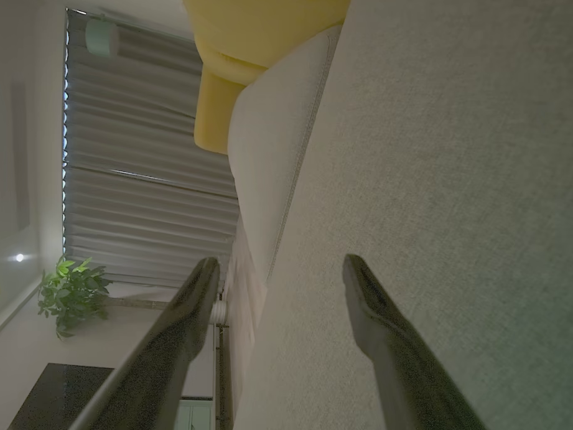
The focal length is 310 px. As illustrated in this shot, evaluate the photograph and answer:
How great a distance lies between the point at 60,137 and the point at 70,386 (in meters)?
2.55

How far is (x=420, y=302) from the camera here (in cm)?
15.4

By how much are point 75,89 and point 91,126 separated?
377 millimetres

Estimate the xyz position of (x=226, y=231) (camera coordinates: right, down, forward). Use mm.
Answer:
(-780, 214, 3967)

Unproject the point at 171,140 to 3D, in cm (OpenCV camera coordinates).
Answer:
(-132.0, -84.4, 354.4)

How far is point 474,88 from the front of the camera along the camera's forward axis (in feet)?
0.50

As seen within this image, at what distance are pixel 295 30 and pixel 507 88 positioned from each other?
0.70m

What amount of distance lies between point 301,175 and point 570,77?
0.982ft

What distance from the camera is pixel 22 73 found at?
290.6 cm

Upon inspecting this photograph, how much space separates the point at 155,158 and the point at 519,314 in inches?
152.38

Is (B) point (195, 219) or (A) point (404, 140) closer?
(A) point (404, 140)

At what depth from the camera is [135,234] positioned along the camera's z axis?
12.424 feet

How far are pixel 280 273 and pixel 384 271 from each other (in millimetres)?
225

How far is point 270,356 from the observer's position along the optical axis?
347 millimetres

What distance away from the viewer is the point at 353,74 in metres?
0.29

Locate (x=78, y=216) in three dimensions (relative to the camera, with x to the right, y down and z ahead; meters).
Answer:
(-2.513, 0.012, 3.594)

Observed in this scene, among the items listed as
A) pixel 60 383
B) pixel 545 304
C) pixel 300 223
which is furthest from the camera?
pixel 60 383

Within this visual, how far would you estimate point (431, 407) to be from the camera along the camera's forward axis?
2.30 inches

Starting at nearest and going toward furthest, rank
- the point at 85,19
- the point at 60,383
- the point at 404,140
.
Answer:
the point at 404,140, the point at 60,383, the point at 85,19

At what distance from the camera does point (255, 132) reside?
100.7 centimetres

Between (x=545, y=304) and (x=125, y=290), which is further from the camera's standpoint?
(x=125, y=290)

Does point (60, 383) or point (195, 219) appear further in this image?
point (195, 219)

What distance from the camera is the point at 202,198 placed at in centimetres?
380.1
